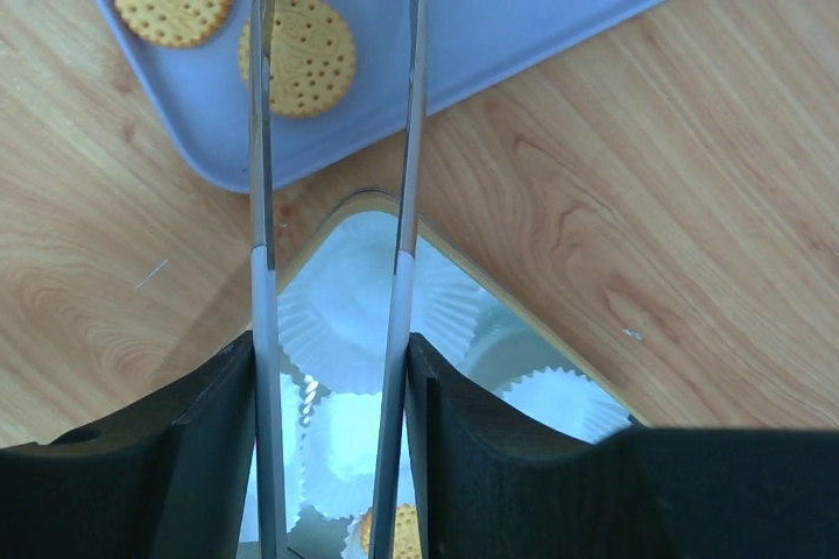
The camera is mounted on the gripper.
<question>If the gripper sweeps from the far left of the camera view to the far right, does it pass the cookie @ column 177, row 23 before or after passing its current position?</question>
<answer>before</answer>
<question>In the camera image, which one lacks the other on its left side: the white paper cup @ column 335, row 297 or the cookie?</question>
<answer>the cookie</answer>
